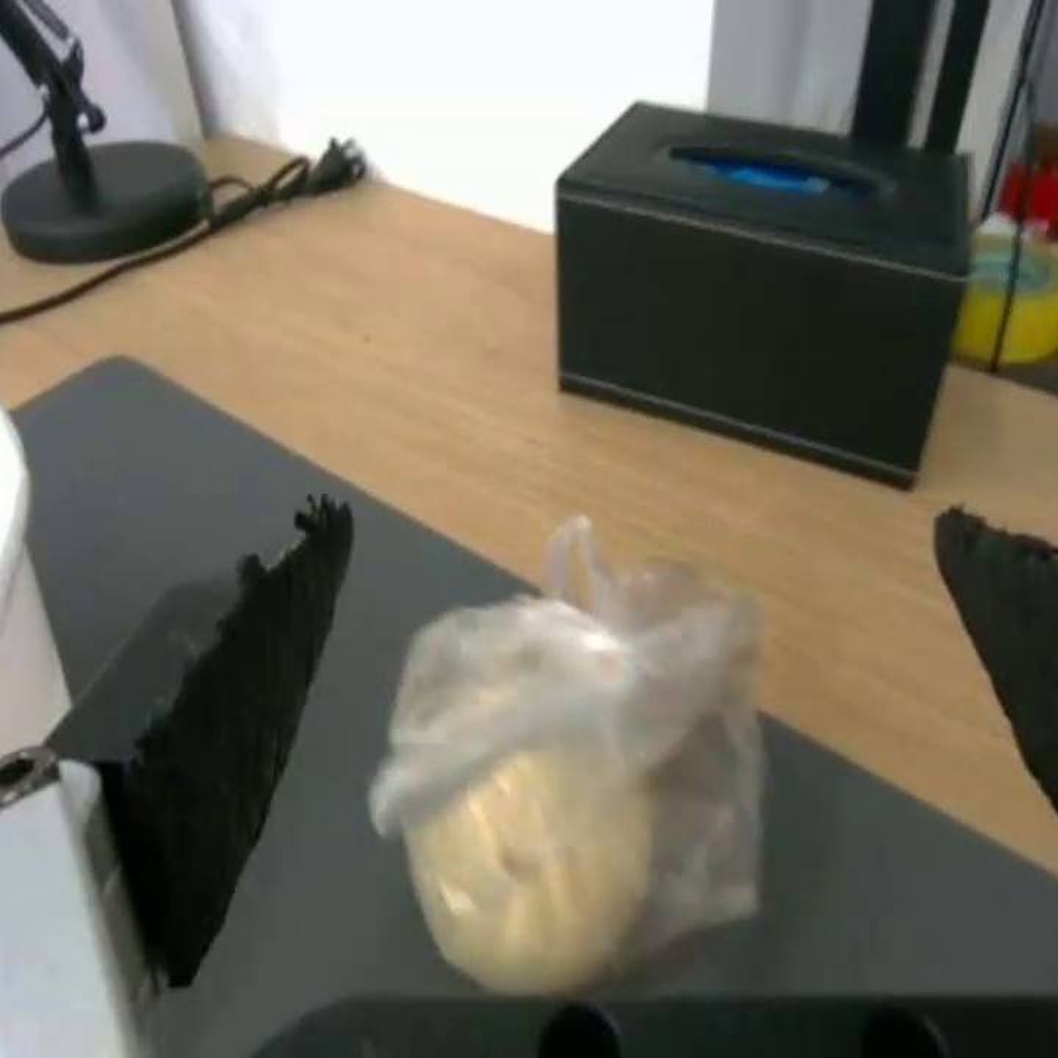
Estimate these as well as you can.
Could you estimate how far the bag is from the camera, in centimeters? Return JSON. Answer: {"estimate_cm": 19.4}
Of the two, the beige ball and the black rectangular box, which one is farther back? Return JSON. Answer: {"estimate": "black rectangular box"}
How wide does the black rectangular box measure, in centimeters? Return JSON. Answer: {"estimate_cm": 19.5}
